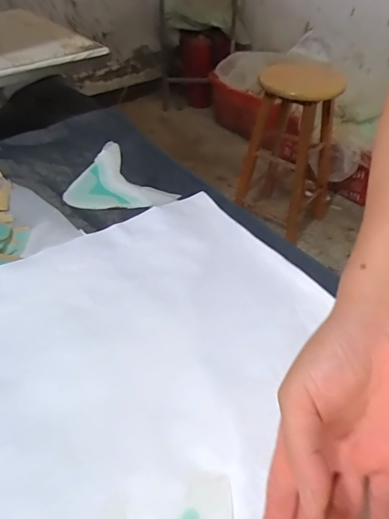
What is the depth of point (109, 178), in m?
0.57
